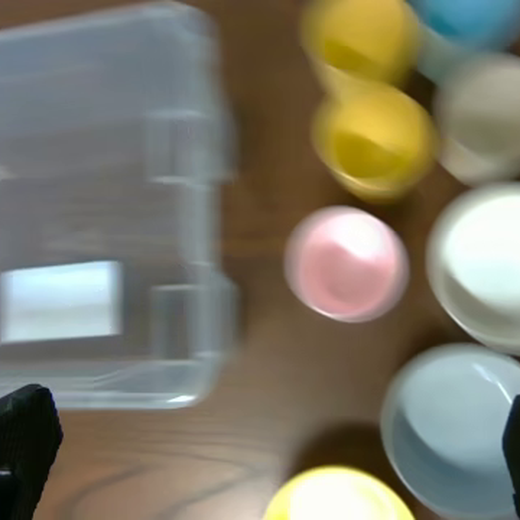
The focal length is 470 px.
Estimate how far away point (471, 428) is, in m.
0.372
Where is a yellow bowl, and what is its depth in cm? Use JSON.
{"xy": [334, 491], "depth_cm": 38.3}
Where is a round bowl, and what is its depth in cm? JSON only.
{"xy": [517, 260], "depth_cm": 38.1}
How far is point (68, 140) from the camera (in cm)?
47.2
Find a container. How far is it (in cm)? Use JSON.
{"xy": [33, 175], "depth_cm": 47.7}
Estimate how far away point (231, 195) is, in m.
0.436
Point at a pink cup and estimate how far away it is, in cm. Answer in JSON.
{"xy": [344, 252], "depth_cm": 40.7}
